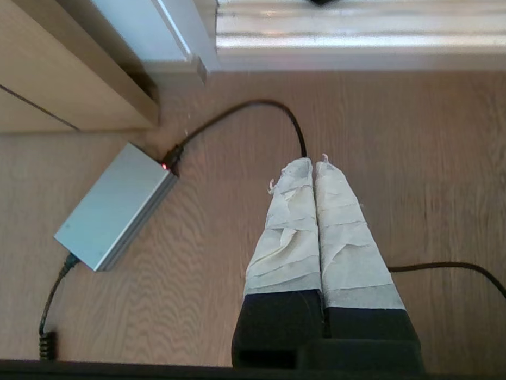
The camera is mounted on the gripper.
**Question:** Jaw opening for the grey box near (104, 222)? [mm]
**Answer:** Something like 111 mm.

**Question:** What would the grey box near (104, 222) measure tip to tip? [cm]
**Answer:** 21.2 cm or so.

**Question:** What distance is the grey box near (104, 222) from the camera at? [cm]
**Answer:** Approximately 61.2 cm.

